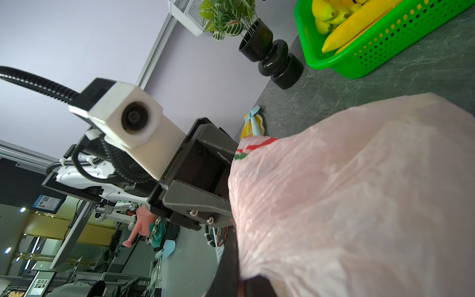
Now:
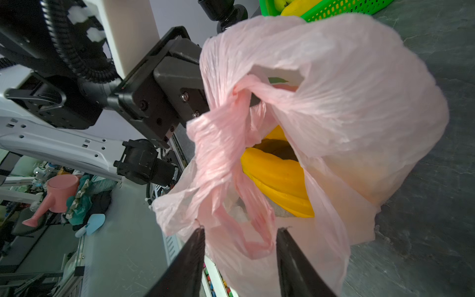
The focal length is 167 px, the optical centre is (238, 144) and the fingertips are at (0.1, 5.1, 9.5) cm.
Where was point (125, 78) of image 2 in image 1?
[160, 178]
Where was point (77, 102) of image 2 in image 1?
[143, 184]
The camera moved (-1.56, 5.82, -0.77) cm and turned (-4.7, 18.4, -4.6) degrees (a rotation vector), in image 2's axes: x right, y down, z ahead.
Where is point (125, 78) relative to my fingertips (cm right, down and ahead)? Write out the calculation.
Same point in image 1: (160, 178)
Lens distortion: small, but non-square pixels can throw off triangulation
Depth by eye ≈ 12.9 cm
Right of the camera ≈ -8.8 cm
Down from the camera ≈ -4.8 cm
Offset = (right, down, depth) − fingertips = (-8.8, -4.8, 12.9) − (0.1, 5.1, 9.5) = (-8.9, -9.9, 3.4) cm
Between the fingers? no
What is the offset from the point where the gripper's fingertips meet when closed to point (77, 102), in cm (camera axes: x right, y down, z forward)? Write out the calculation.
Same point in image 1: (143, 184)
Lens distortion: small, but non-square pixels can throw off triangulation
Depth by eye ≈ 16.9 cm
Right of the camera ≈ -16.4 cm
Down from the camera ≈ -4.0 cm
Offset = (right, down, depth) − fingertips = (-16.4, -4.0, 16.9) − (0.1, 5.1, 9.5) = (-16.5, -9.1, 7.4) cm
Between the fingers? no
